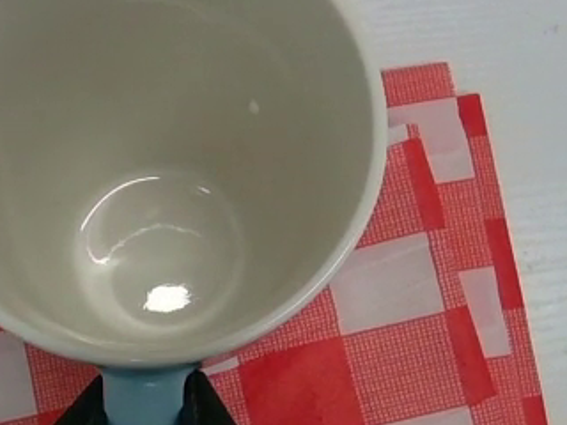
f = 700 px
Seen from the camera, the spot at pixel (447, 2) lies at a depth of 26 cm.
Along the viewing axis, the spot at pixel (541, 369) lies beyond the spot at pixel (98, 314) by 5 cm.
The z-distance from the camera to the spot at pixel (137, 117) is 16 cm.
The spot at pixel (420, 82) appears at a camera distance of 25 cm.
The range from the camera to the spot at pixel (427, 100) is 24 cm.
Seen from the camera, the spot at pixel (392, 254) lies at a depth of 22 cm.
